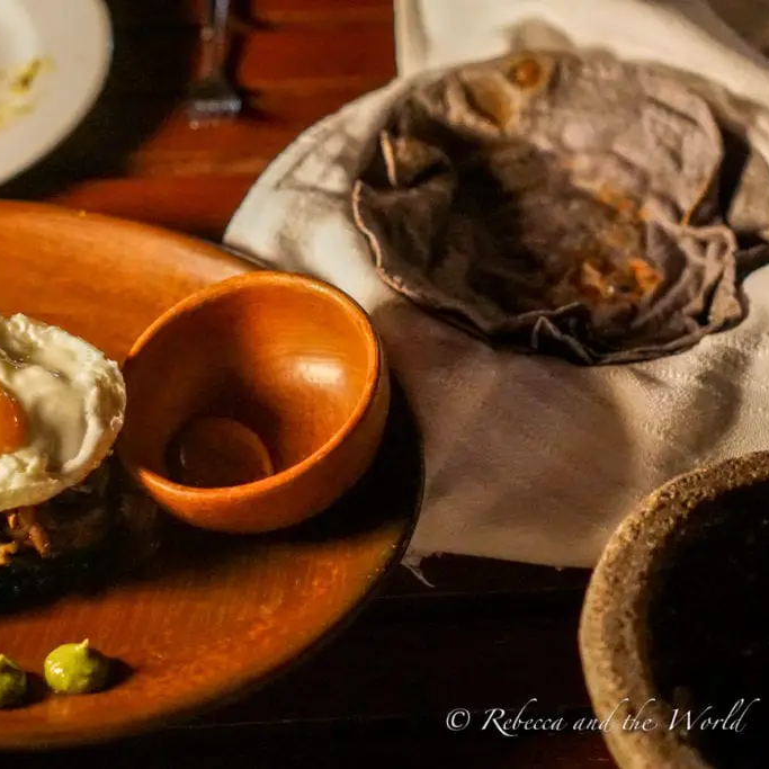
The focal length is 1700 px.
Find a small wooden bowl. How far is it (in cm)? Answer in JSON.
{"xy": [256, 401], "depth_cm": 56.8}
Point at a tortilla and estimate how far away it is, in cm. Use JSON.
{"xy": [566, 207], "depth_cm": 66.6}
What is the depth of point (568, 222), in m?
0.66
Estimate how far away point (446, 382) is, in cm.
56.2
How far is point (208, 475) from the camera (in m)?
0.55
